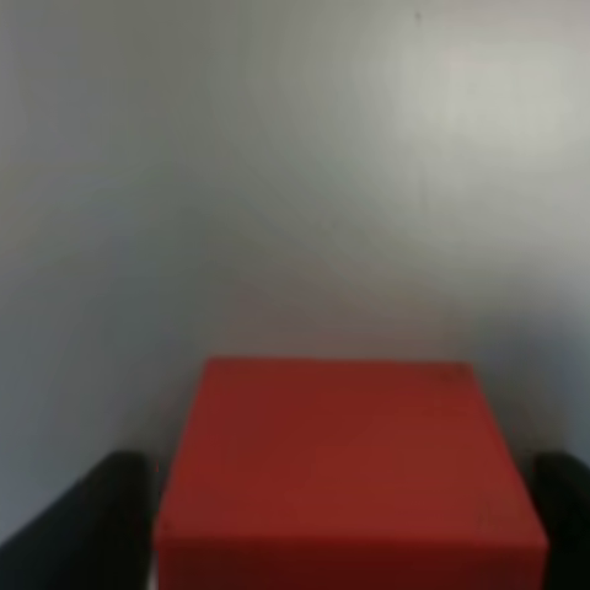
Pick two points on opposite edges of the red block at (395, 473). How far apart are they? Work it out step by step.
Physical size ≈ 4.5 cm
Edges: (171, 473), (518, 473)
Size in the image = 518 − 171 = 347 px
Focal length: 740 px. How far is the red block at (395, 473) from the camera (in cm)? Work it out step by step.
Depth = focal length × physical size / size in the image = 740 × 4.5 / 347 = 9.6 cm
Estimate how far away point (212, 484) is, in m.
0.09
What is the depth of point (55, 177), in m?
0.11
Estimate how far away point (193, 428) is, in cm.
10.2
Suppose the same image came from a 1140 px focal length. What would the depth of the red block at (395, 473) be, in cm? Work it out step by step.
Depth = focal length × physical size / size in the image = 1140 × 4.5 / 347 = 14.8 cm
